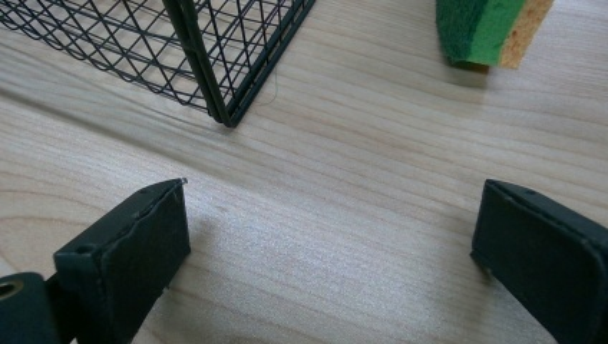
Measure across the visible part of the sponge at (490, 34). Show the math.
True size: about 3.6 cm
Edges: (439, 34), (532, 34)
Apparent size = 532 - 439 = 93 px
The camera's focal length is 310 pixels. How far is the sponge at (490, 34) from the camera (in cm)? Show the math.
Depth = focal length * true size / apparent size = 310 * 3.6 / 93 = 12.0 cm
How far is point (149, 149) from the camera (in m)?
0.12
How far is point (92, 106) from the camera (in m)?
0.12
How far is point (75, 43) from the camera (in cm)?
13.3
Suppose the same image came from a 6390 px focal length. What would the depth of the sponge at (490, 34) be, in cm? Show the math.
Depth = focal length * true size / apparent size = 6390 * 3.6 / 93 = 247.4 cm
